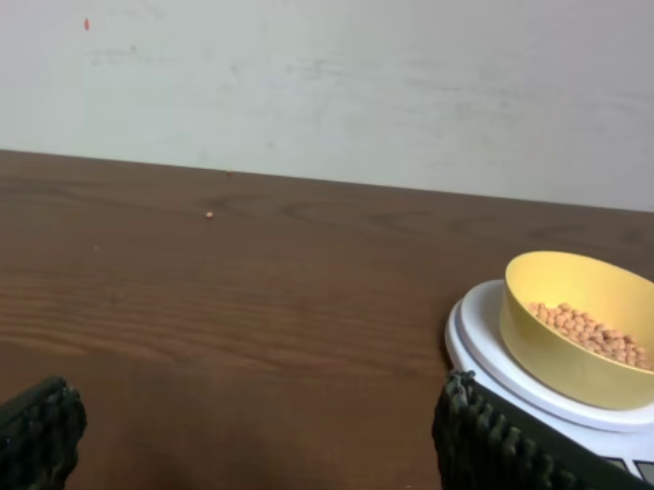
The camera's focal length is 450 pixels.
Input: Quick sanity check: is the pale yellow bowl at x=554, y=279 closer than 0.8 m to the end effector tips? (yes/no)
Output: Yes.
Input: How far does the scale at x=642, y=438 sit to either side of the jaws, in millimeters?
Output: Right by 232 mm.
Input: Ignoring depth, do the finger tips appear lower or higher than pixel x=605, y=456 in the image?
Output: Higher.
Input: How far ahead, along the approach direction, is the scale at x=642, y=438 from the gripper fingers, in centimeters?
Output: Around 12.1 cm.
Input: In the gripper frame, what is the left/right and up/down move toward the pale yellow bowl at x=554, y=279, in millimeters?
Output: Right by 220 mm / down by 96 mm.
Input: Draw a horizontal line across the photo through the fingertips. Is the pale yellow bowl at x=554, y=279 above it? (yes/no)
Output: Yes.
